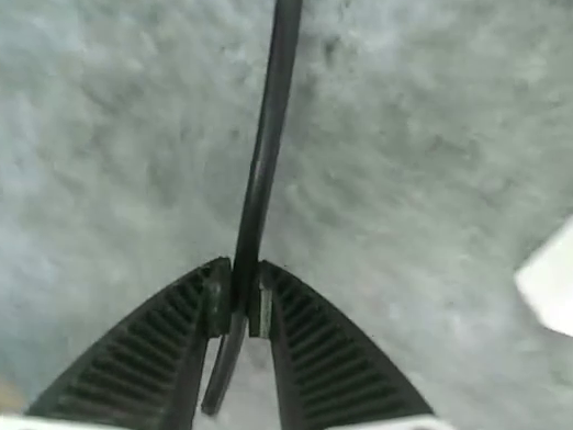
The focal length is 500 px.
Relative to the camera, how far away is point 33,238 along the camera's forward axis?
150mm

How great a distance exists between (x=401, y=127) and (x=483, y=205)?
37mm

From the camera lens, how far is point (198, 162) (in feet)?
0.462

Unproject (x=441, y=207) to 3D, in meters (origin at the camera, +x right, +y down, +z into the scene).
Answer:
(0.047, -0.002, 0.153)

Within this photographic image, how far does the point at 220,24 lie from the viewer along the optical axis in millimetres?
123

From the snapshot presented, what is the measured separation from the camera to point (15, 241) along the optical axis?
151 millimetres

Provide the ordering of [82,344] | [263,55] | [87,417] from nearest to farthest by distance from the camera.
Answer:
[87,417]
[263,55]
[82,344]

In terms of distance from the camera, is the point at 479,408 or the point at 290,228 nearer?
the point at 290,228

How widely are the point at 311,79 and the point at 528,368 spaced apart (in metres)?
0.135

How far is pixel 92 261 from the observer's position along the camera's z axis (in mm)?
156

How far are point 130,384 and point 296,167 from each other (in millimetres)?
76

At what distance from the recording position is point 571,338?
0.181m

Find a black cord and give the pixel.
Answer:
(269, 131)

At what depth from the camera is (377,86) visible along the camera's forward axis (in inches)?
5.24

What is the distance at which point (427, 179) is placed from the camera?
5.82 inches

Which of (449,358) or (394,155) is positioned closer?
(394,155)

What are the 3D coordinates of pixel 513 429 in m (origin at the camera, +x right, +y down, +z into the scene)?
(0.089, 0.085, 0.206)
